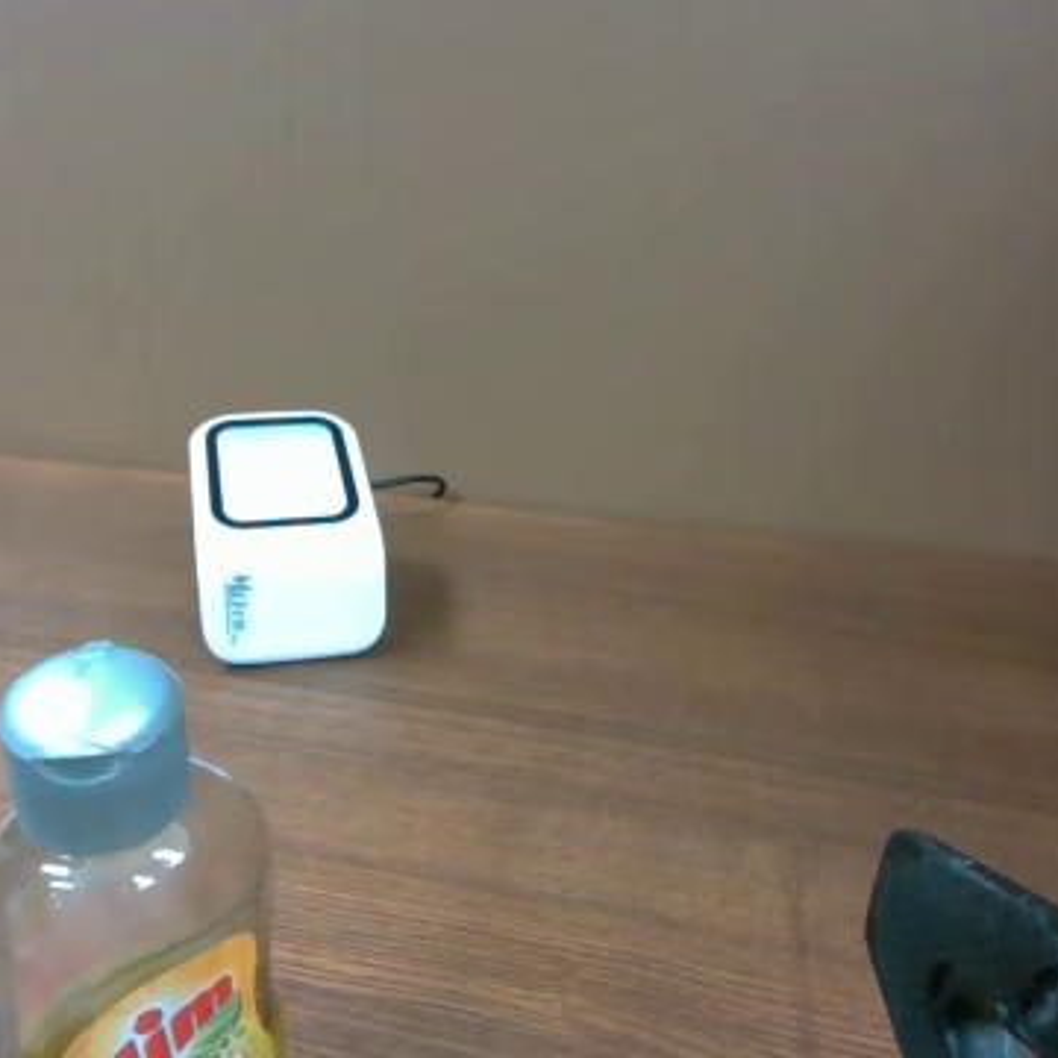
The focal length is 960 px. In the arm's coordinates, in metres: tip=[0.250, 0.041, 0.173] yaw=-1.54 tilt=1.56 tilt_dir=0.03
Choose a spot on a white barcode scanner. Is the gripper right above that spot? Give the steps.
White barcode scanner: at (286, 527)
Going straight down, the gripper lands: below the image
Offset right in the image ≈ -0.059 m
Offset up in the image ≈ 0.349 m
Image right, in the arm's axes = (cos(yaw), sin(yaw)) = (cos(-1.54), sin(-1.54)) = (0.031, -1.000)
Image up, in the arm's axes = (-sin(yaw), cos(yaw)) = (1.000, 0.031)
Move = offset right · image right + offset up · image up = -0.059 · (0.031, -1.000) + 0.349 · (1.000, 0.031) = (0.347, 0.070) m
Target = tip + move = (0.250, 0.041) + (0.347, 0.070) = (0.597, 0.111) m
Length of the move = √(0.347² + 0.070²) = 0.354 m
Lined up (within 0.02 m)? 0.354 ≥ 0.02, so no
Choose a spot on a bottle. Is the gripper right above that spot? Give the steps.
Bottle: at (121, 894)
Going straight down, the gripper lands: below the image
Offset right in the image ≈ -0.049 m
Offset up in the image ≈ 0.054 m
Image right, in the arm's axes = (cos(yaw), sin(yaw)) = (cos(-1.54), sin(-1.54)) = (0.031, -1.000)
Image up, in the arm's axes = (-sin(yaw), cos(yaw)) = (1.000, 0.031)
Move = offset right · image right + offset up · image up = -0.049 · (0.031, -1.000) + 0.054 · (1.000, 0.031) = (0.052, 0.051) m
Target = tip + move = (0.250, 0.041) + (0.052, 0.051) = (0.302, 0.092) m
Length of the move = √(0.052² + 0.051²) = 0.073 m
Lined up (within 0.02 m)? 0.073 ≥ 0.02, so no
